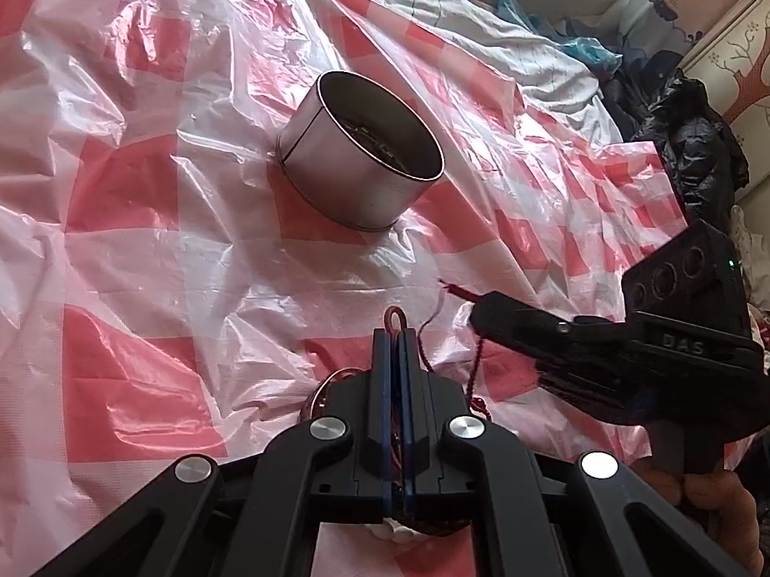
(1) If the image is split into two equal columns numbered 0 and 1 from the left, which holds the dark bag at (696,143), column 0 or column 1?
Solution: column 1
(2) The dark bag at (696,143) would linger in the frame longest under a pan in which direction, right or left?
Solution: right
